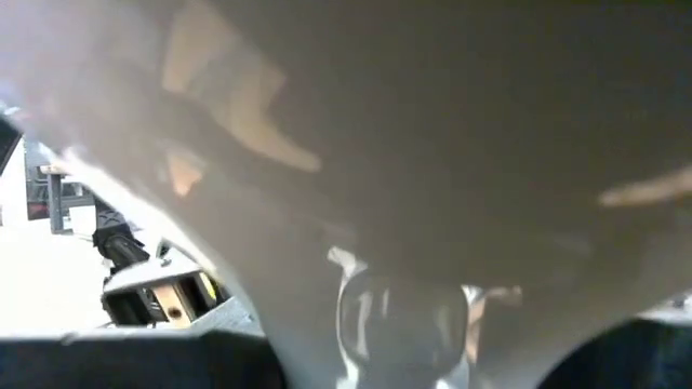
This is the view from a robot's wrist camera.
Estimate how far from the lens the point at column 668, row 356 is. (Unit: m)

Depth: 0.04 metres.

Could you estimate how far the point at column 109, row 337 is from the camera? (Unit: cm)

Its depth is about 3 centimetres.

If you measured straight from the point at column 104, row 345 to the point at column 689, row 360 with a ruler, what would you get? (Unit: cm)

Roughly 6 centimetres.

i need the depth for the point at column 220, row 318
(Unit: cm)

Depth: 6 centimetres.

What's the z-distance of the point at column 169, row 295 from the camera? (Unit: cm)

Around 15 centimetres.

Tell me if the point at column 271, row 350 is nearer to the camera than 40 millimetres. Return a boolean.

false

